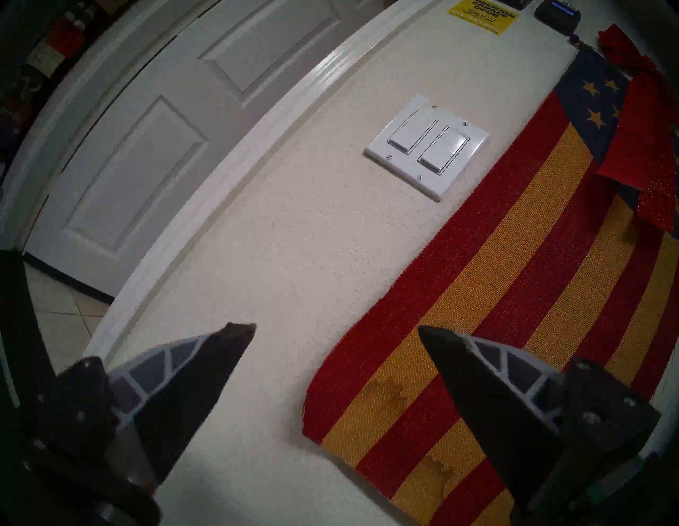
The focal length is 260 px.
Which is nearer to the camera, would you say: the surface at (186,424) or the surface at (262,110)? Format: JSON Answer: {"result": "surface at (186,424)"}
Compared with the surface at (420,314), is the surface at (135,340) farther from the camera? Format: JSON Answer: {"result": true}
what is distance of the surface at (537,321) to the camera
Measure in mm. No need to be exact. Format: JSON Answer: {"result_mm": 242}
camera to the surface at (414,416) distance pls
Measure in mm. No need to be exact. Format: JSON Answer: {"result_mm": 244}
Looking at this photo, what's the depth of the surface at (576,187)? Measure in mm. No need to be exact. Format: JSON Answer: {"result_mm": 258}
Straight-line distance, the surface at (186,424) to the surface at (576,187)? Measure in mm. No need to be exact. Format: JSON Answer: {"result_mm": 403}
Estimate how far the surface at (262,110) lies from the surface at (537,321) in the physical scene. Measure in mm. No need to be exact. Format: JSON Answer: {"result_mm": 1135}
